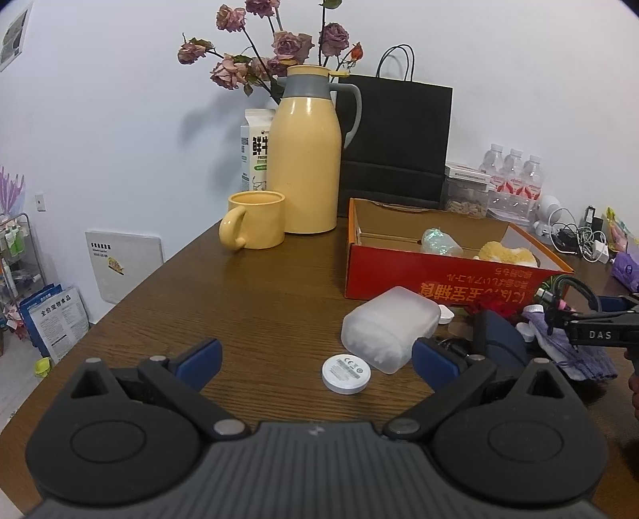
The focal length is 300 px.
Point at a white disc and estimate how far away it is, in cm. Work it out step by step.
Location: (346, 373)
Endpoints: (322, 365), (368, 383)
Size in pixels = √((368 - 322)² + (383 - 365)²) = 49 px
Actual size ≈ 4.1 cm
Depth = focal length × actual size / size in pixels = 300 × 4.1 / 49 = 25.1 cm
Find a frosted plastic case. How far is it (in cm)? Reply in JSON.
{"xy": [389, 327], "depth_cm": 24.6}
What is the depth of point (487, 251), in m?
0.419
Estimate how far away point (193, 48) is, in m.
0.483
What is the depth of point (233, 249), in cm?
45.0
